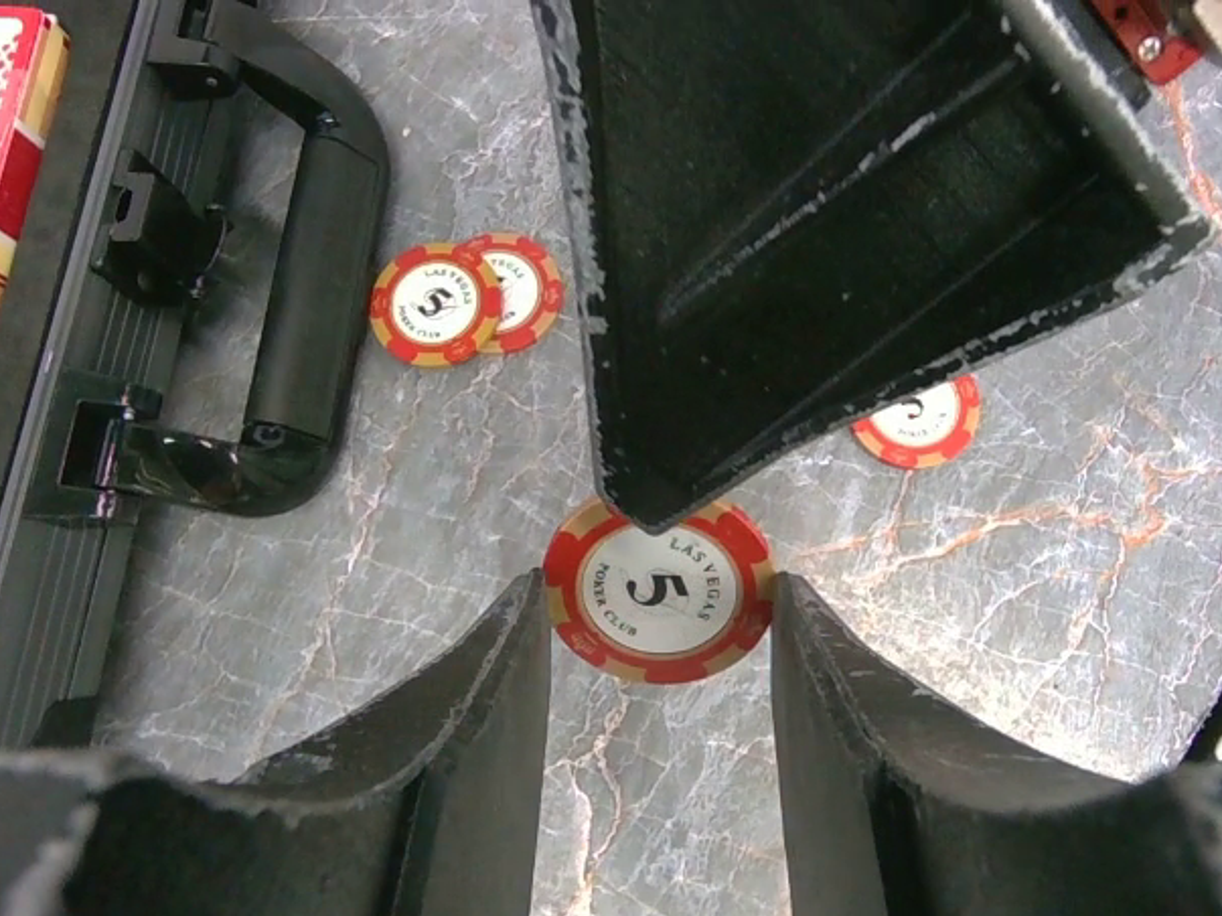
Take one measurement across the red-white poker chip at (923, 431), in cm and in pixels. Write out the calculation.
Actual span: about 3.5 cm
Endpoints: (874, 453), (980, 407)
Span in pixels = sqrt((980 - 874)^2 + (453 - 407)^2) = 116 px
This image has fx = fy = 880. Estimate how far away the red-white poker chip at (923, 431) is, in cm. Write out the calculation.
Depth = focal length * actual span / span in pixels = 880 * 3.5 / 116 = 26.6 cm
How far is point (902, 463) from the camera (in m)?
0.255
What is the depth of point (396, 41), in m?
0.291
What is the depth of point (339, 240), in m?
0.253
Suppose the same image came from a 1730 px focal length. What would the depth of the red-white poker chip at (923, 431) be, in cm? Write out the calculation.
Depth = focal length * actual span / span in pixels = 1730 * 3.5 / 116 = 52.2 cm
